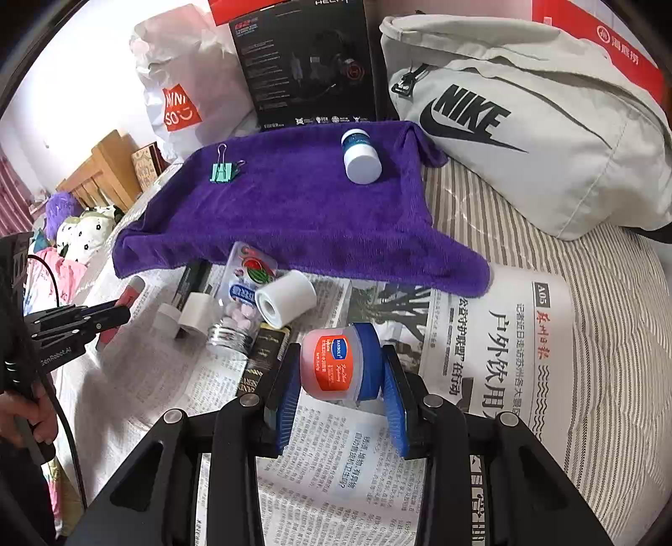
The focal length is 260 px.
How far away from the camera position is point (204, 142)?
0.359 m

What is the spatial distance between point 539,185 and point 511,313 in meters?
0.124

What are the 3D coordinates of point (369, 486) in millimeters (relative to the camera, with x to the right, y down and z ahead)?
(15, 111, 110)

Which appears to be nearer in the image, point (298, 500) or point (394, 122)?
point (298, 500)

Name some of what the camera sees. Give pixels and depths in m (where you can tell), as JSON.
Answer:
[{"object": "newspaper", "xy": [496, 336], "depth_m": 0.148}, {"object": "white tape roll", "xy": [286, 297], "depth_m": 0.159}, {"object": "small jelly jar", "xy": [336, 366], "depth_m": 0.101}, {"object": "grey Nike bag", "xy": [525, 122], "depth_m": 0.146}, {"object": "clear candy jar", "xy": [242, 303]}]

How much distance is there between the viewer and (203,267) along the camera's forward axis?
0.726 feet

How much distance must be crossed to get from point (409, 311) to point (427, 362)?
0.123ft

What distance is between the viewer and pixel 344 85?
29.1 centimetres

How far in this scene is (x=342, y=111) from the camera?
33.2 centimetres

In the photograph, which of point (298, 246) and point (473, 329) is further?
point (298, 246)

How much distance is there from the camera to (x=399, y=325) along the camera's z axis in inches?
6.64

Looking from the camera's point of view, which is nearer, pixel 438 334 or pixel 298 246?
pixel 438 334

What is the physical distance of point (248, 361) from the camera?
0.158 meters

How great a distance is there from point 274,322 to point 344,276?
0.207 ft

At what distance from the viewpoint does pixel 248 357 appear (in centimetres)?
16.0

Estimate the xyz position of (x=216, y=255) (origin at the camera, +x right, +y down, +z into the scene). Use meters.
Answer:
(-0.112, -0.028, 0.211)

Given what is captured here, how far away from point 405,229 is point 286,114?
0.344 metres

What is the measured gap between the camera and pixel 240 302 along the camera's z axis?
0.533ft
